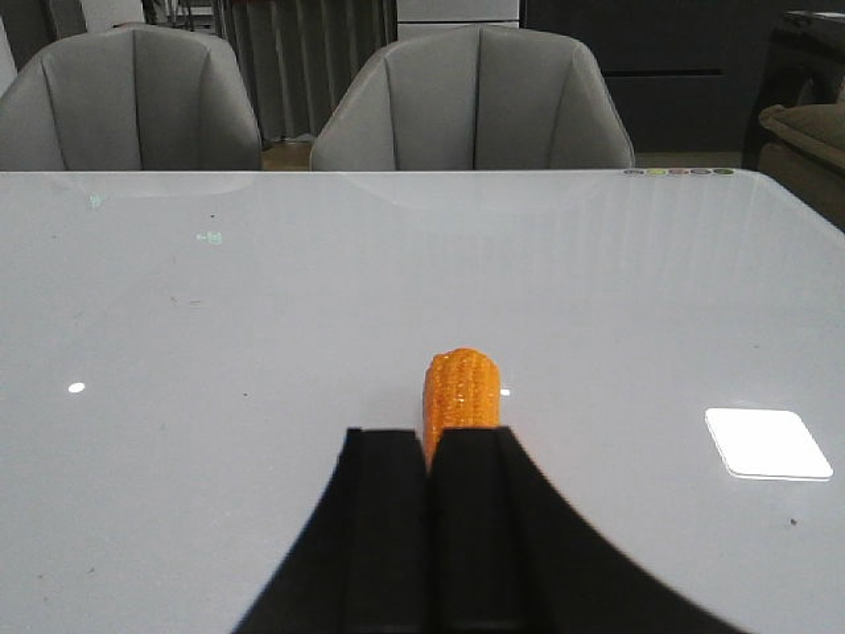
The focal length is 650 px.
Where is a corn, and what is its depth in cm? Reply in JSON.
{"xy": [462, 386], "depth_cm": 36.7}
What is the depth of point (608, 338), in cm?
49.1
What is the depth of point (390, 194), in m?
0.81
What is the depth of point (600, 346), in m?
0.48
